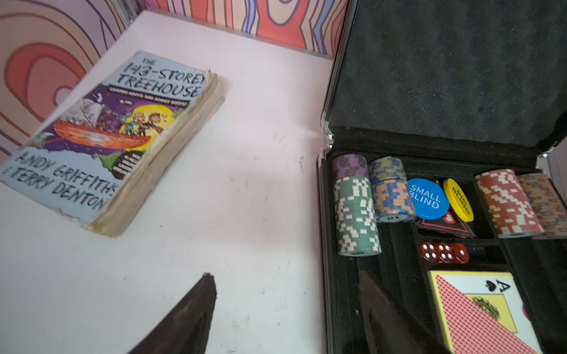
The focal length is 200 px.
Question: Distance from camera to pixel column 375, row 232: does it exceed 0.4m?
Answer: no

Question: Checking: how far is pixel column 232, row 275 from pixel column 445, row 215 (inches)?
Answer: 9.8in

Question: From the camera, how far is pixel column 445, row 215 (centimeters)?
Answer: 23.3cm

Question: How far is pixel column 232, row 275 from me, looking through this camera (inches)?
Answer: 7.6in

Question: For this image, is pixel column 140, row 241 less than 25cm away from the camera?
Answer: yes

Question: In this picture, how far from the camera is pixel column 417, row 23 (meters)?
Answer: 0.184m

